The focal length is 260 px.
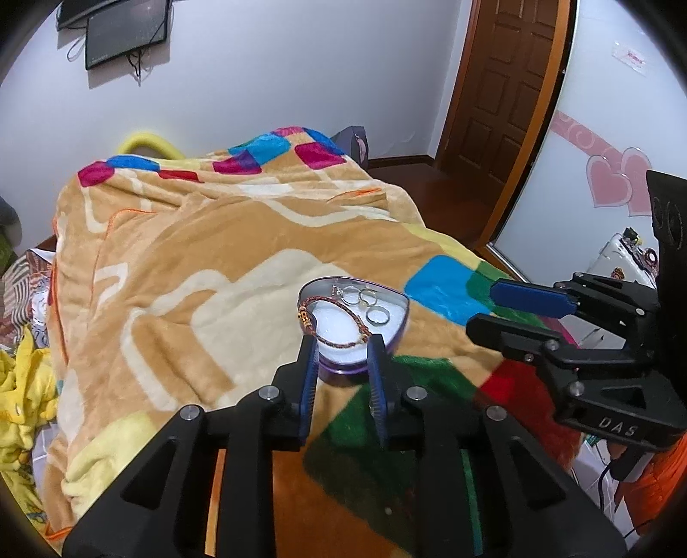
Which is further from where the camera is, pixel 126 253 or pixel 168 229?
pixel 126 253

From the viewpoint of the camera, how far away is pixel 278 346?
0.747 ft

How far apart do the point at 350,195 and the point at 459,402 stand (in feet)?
1.367

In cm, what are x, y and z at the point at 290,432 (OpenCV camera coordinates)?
(-1.6, 4.6, 6.7)

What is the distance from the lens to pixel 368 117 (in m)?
1.489

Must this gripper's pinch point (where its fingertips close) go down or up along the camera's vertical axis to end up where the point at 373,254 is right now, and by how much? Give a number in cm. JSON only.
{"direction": "up", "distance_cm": 6.2}

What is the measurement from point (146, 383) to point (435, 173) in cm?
224.5

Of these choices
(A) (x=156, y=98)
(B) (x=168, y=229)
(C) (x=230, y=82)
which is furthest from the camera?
(C) (x=230, y=82)

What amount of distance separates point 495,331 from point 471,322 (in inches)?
0.54

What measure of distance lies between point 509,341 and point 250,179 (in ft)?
2.035

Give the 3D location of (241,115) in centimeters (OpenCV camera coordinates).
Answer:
(-51.9, -81.5, 108.5)

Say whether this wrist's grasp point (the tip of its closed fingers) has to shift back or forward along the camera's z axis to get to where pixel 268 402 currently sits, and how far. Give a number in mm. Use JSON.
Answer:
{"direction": "back", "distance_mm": 58}

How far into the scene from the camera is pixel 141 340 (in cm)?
19.1

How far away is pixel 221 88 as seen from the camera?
3.014ft

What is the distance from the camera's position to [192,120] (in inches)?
37.60

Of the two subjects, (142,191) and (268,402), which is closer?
(268,402)

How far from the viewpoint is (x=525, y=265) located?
3.464 feet

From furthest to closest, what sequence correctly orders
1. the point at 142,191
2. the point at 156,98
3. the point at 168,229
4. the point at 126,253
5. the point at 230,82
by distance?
1. the point at 230,82
2. the point at 156,98
3. the point at 142,191
4. the point at 126,253
5. the point at 168,229

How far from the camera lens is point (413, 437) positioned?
6.5cm

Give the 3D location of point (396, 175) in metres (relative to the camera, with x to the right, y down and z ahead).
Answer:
(0.393, -0.752, 1.836)

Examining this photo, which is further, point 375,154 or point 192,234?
point 375,154

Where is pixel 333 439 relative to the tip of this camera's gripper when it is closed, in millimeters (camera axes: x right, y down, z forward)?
(-8, 86, 39)

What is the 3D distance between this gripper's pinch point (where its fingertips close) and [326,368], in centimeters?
7.3

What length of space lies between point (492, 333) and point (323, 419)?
0.451 ft

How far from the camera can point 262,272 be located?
27.6 centimetres

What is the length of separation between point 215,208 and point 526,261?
4.203 feet

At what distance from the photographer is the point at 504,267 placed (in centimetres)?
115.1
